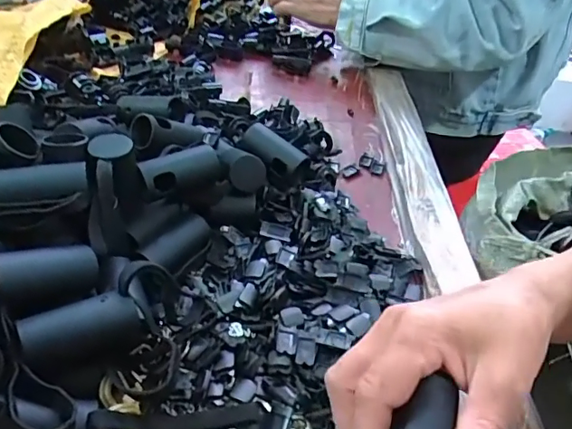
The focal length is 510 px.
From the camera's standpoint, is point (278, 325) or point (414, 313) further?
point (278, 325)

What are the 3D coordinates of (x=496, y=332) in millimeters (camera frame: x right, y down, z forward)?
(95, 53, 228)

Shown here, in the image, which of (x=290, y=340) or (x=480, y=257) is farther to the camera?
(x=480, y=257)

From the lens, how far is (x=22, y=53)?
0.494 metres

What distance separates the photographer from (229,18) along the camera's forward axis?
0.735 metres

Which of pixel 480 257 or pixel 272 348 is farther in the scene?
pixel 480 257

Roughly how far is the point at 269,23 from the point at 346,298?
21.61 inches

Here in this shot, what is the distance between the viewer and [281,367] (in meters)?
0.308

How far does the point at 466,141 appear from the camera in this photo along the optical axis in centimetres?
77.6

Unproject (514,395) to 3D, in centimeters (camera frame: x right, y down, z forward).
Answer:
(9.9, 7.8, 21.9)

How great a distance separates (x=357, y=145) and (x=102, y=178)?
30.4 centimetres

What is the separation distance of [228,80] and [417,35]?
0.245m

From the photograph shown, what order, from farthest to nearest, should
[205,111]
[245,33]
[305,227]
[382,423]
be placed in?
[245,33] → [205,111] → [305,227] → [382,423]

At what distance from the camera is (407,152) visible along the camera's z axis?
0.520 m

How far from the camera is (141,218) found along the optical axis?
0.389m

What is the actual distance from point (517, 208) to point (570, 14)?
313 mm

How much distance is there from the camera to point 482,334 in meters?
0.227

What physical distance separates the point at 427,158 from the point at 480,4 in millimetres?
202

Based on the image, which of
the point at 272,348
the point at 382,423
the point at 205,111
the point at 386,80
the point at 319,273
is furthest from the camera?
the point at 386,80

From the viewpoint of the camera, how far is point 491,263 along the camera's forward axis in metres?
0.409

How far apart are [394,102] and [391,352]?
44.4 cm

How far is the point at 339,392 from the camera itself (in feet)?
0.774

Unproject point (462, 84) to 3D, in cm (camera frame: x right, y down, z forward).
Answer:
(24.4, -18.0, 70.2)
